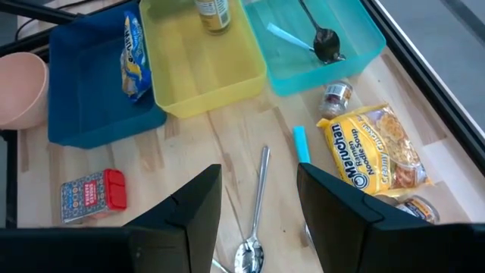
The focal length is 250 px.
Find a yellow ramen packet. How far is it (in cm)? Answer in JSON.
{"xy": [380, 165], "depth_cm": 33.7}
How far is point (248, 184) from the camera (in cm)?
39.4
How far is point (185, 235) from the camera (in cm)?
5.7
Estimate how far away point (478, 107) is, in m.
1.232
